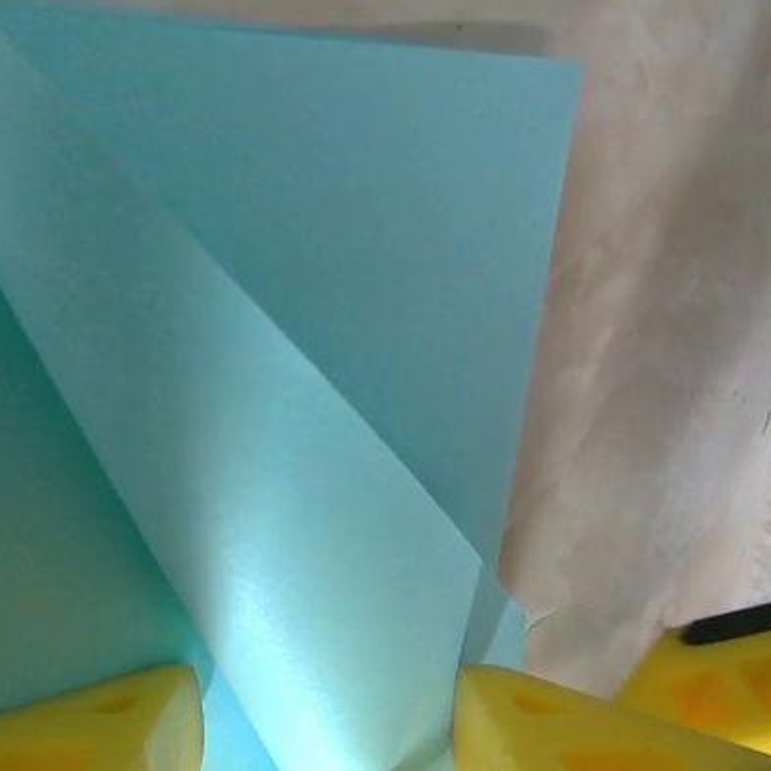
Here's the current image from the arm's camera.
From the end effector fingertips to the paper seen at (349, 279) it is 5.1 centimetres.
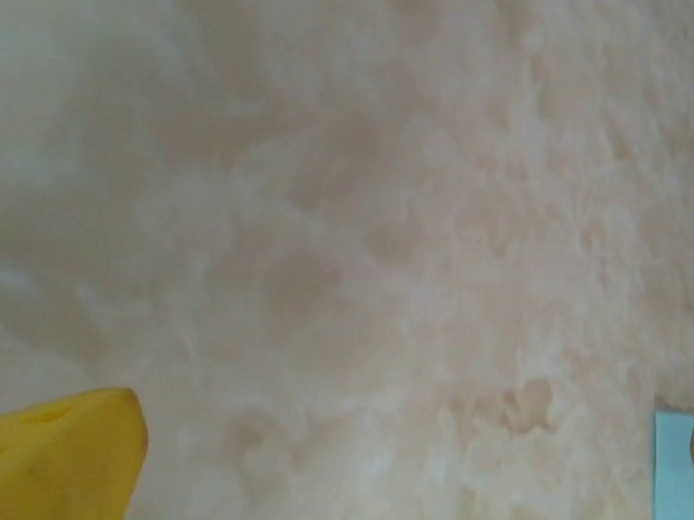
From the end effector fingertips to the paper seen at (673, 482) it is 34.2 centimetres.
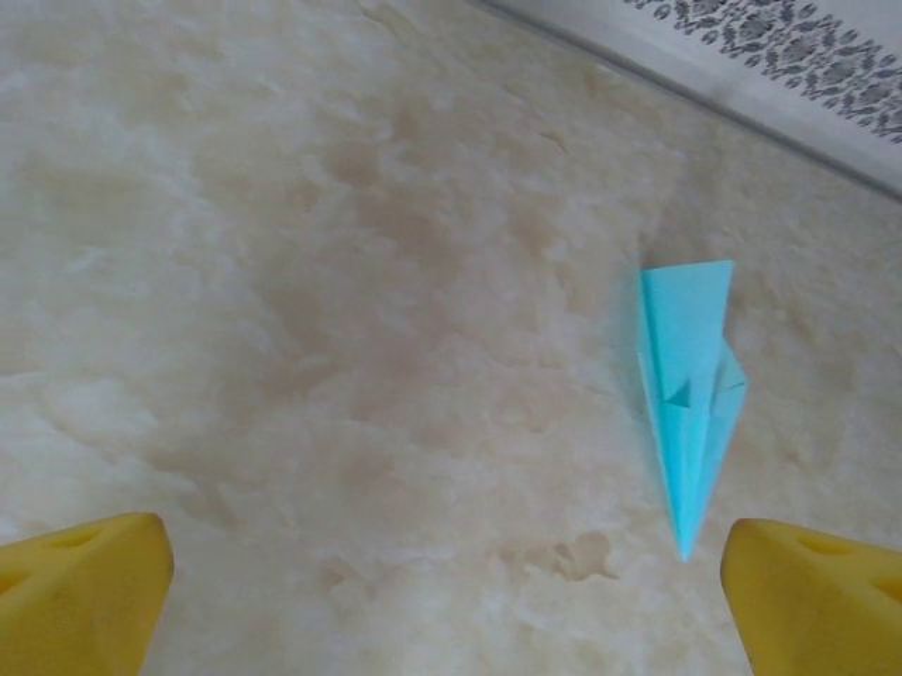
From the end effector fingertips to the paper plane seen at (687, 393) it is 31.0 centimetres.
